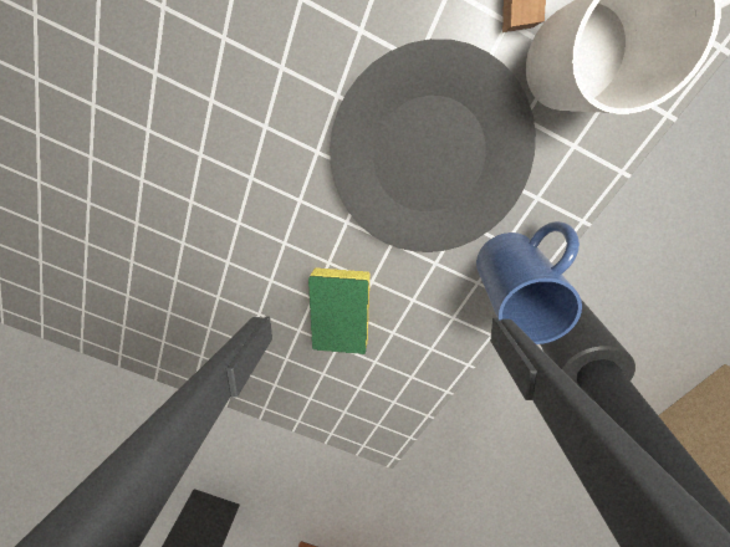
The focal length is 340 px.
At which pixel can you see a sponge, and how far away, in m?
(340,310), 0.414 m

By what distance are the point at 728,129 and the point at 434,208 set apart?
3.276 feet

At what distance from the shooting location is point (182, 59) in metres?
0.33

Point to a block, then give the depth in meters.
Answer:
(524, 0), 0.259 meters

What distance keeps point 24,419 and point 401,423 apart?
6.929 feet

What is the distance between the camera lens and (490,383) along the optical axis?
1.28 meters

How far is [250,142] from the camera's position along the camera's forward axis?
36.1cm

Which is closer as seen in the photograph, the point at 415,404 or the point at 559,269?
the point at 559,269

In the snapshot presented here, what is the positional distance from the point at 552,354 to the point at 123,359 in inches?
25.01

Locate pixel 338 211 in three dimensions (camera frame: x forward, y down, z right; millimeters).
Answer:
(385, -70, -29)

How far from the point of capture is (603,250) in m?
0.99

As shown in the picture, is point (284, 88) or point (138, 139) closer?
point (284, 88)

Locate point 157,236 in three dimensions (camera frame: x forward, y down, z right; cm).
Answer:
(42.7, -4.6, -25.7)

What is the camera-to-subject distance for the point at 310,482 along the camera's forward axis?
1.69m

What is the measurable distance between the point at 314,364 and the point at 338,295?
0.15 m

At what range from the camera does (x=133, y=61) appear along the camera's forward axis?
0.34m

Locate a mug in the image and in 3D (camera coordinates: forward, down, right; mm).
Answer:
[524,266], at (300, -6, 145)

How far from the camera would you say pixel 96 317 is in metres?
0.50

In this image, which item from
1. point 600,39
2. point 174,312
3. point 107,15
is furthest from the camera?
point 174,312

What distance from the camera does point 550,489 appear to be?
4.986 feet

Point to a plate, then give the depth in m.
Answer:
[432, 146], 0.338 m
